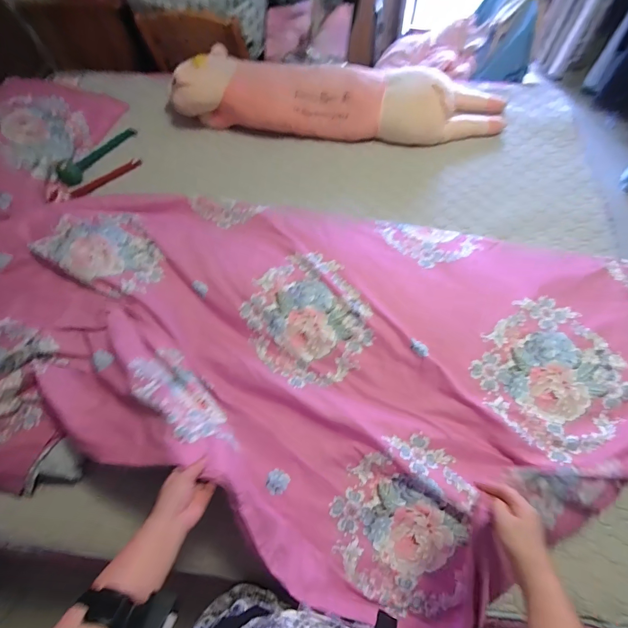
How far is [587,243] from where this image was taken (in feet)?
3.38

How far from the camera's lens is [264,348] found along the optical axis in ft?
3.06

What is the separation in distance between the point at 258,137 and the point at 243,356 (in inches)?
34.42

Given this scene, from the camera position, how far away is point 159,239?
102.4 cm

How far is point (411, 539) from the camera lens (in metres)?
0.71

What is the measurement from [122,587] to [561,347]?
0.96 metres

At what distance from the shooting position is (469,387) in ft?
2.68

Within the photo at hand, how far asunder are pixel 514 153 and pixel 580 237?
0.38 m

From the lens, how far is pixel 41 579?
4.245ft

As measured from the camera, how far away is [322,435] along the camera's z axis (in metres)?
0.82

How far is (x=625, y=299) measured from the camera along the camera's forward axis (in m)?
0.88

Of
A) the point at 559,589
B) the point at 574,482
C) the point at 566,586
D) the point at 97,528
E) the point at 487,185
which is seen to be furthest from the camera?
the point at 487,185

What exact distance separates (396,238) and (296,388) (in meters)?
0.51

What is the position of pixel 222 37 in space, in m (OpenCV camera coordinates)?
(-0.366, -1.096, 1.523)

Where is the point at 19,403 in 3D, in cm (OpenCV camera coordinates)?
(-69.8, 21.8, 81.2)

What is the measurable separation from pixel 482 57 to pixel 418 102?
2.085 feet

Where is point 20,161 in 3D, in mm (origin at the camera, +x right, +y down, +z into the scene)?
(-934, -476, 1162)

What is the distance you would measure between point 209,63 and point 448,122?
2.673 feet

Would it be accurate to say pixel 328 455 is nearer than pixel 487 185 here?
Yes

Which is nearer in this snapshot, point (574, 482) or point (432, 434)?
point (574, 482)

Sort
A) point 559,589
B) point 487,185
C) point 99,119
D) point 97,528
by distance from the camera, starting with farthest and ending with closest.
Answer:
1. point 99,119
2. point 487,185
3. point 97,528
4. point 559,589

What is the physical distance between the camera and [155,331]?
0.88m

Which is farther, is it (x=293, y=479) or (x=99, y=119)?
(x=99, y=119)
